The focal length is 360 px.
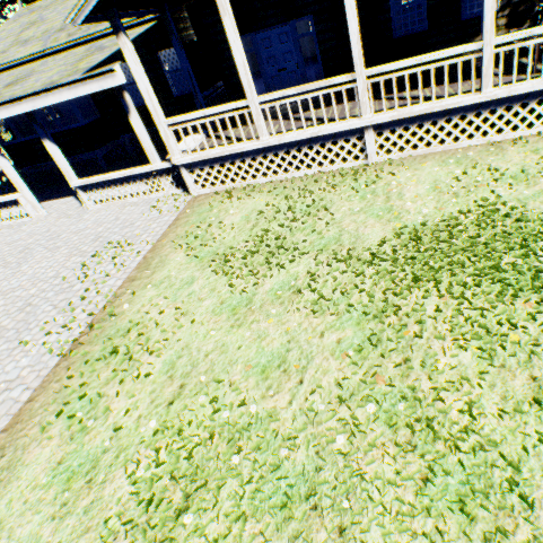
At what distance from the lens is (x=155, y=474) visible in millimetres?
3979

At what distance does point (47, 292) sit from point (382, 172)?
7738mm

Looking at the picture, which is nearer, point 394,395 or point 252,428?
point 394,395

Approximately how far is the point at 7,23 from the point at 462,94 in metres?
20.0

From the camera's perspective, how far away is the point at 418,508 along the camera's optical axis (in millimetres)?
2997

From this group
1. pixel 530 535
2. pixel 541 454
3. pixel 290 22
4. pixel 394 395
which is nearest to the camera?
pixel 530 535

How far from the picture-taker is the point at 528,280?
4.39 m

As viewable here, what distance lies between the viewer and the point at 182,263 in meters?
7.38

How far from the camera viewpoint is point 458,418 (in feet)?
11.2

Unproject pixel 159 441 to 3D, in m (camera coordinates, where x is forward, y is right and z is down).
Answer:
(4.30, -1.23, 1.90)

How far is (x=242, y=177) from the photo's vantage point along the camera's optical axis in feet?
33.9

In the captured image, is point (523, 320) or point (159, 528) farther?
point (523, 320)

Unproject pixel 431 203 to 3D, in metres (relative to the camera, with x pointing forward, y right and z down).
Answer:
(6.41, 2.99, -1.27)

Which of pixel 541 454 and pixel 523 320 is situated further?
pixel 523 320

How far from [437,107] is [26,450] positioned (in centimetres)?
905

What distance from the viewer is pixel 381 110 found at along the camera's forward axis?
847 cm

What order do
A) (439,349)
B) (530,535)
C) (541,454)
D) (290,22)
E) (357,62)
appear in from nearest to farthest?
(530,535)
(541,454)
(439,349)
(357,62)
(290,22)

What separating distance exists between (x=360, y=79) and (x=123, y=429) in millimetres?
7600

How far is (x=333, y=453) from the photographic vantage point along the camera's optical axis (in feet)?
11.4

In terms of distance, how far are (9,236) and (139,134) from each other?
5676 millimetres

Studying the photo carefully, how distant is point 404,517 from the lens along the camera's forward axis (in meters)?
2.98

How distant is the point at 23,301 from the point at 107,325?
2.94 m

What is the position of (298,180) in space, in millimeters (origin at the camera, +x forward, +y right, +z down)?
(9033, 720, -2348)
